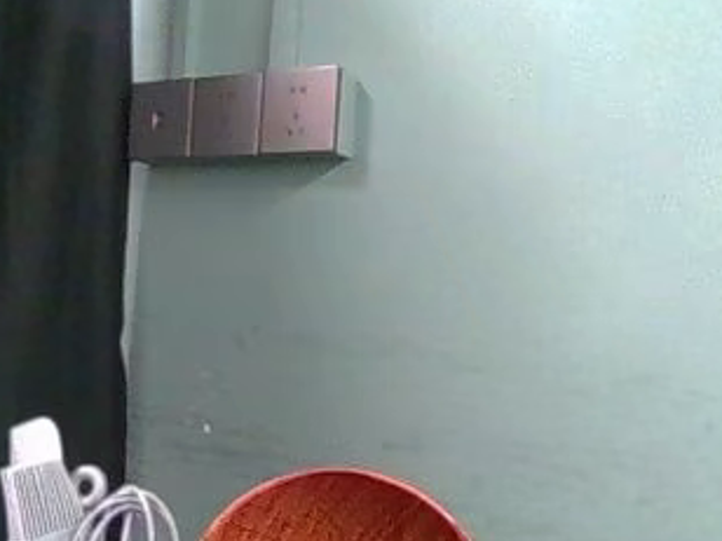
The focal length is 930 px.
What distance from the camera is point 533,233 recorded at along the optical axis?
0.842 metres

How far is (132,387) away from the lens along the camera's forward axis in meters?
1.026

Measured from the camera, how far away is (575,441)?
0.821 m

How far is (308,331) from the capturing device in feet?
3.064

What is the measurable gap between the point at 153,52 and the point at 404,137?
313 mm

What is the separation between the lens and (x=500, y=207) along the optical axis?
0.855m

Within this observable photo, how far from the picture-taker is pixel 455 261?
87.0 cm

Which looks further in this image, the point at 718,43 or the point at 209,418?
the point at 209,418

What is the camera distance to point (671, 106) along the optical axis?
2.622 ft

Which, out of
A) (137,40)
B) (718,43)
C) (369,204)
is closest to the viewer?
(718,43)

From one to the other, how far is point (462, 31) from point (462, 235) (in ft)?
0.622

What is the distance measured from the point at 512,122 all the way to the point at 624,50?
11.1 cm

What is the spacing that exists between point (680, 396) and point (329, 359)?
325 mm

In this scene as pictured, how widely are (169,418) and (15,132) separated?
0.348 meters

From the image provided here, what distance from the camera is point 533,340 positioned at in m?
0.839

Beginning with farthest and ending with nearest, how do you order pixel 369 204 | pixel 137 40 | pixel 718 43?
pixel 137 40 > pixel 369 204 > pixel 718 43

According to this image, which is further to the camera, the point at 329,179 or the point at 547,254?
the point at 329,179

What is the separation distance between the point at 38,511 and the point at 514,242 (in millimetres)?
569

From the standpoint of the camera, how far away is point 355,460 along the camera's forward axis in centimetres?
90.8

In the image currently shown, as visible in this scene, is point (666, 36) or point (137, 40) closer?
point (666, 36)

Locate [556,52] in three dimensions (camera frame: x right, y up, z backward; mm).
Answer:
(171, 192, -840)

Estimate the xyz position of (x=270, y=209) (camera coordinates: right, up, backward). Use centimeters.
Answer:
(-9.4, 6.3, -95.4)

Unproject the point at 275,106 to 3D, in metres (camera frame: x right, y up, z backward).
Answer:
(-0.084, 0.159, -0.896)
